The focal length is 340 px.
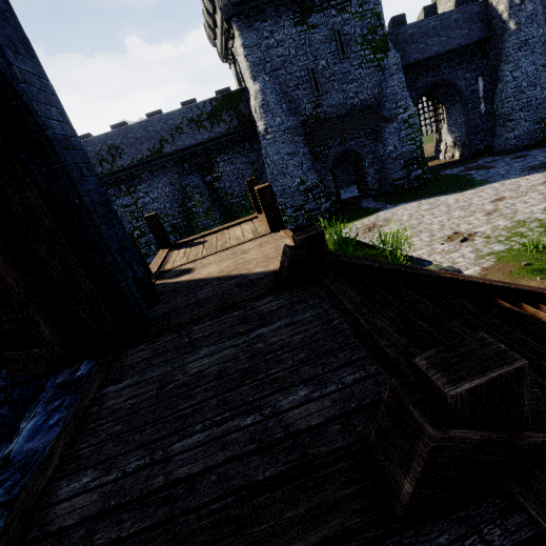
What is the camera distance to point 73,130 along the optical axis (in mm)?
4982

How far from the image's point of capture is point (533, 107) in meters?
24.9

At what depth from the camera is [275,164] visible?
2380 cm

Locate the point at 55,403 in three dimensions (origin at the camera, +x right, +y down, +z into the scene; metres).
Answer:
(-2.24, 1.34, 3.55)

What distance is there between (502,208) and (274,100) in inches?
610

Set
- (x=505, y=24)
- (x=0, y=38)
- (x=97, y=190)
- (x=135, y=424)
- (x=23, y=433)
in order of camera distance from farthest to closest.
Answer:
(x=505, y=24) > (x=97, y=190) > (x=0, y=38) > (x=23, y=433) > (x=135, y=424)

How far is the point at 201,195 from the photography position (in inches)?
1033

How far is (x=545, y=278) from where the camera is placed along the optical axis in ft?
29.6

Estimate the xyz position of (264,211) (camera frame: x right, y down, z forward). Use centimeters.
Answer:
(-16, -126, 701)

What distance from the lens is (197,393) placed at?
288cm

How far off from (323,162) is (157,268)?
19.8 meters

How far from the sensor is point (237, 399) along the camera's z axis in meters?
2.64

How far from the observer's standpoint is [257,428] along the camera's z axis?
7.50 ft

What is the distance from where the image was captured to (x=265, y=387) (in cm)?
265

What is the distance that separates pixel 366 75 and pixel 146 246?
20898 mm

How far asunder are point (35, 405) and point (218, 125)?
24.4 meters

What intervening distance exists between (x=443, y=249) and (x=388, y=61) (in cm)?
1727

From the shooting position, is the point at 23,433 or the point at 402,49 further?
the point at 402,49

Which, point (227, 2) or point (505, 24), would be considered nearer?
point (227, 2)

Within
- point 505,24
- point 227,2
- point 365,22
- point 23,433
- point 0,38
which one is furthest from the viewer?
point 505,24

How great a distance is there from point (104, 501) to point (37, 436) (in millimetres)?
1478

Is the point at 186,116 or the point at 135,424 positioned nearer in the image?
the point at 135,424

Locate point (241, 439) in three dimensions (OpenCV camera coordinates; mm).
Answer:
(-208, 1113, 2250)
